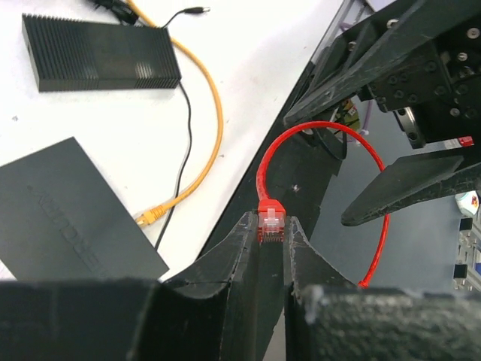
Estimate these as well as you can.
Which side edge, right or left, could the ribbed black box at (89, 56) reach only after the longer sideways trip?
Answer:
right
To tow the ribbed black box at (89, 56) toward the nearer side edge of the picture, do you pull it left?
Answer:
yes
